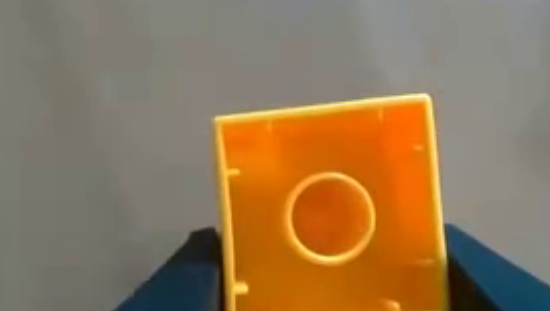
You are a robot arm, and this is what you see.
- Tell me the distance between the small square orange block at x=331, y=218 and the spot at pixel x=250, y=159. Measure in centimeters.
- 1.4 cm
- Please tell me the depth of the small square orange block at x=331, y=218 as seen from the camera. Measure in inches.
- 3.6 in
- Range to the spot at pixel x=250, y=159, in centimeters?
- 9.1 cm
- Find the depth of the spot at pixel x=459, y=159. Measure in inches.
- 5.5 in
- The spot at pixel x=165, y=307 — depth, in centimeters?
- 7.7 cm
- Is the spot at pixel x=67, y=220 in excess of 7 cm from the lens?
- Yes
